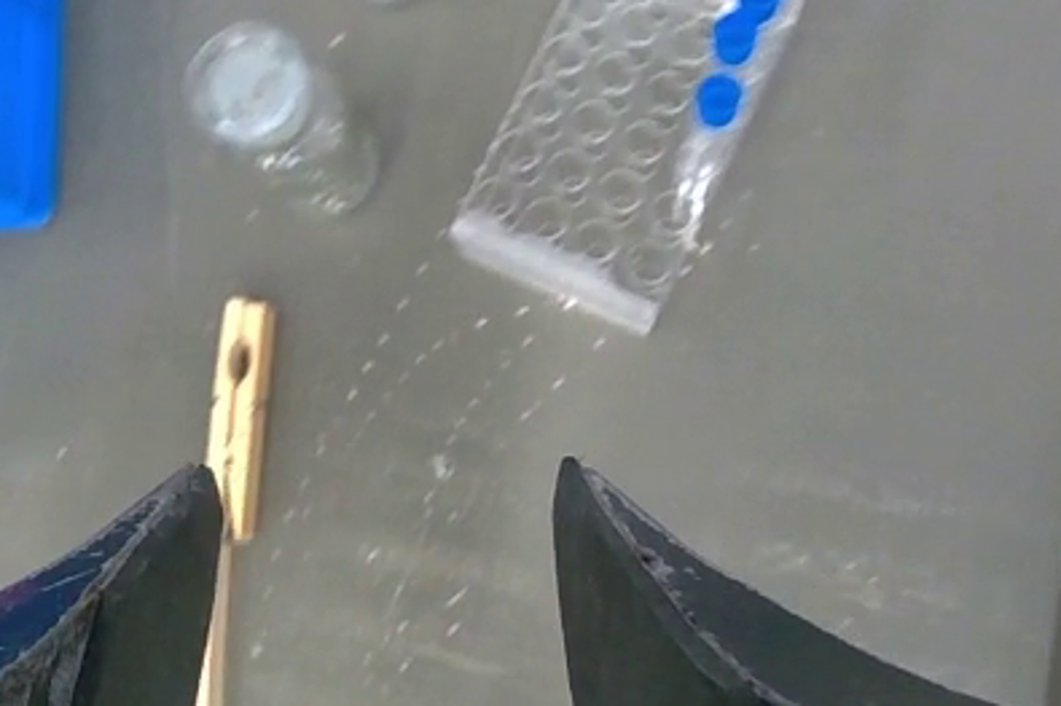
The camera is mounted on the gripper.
- Does the small flask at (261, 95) have to move left or right to be centred horizontally in the picture?
A) left
B) right
- B
- I need to know whether the small flask is too wide for fingers that open to 6 centimetres. Is it?
A) No
B) Yes
- A
